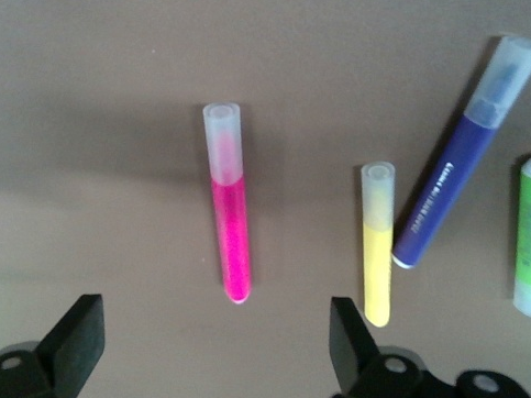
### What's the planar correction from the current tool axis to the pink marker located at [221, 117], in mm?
right 1 millimeter and up 81 millimeters

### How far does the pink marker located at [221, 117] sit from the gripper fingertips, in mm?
84 millimeters

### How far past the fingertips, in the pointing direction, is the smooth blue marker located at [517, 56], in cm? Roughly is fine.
1 centimeter

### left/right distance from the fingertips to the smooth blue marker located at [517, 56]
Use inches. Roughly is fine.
right 5 inches

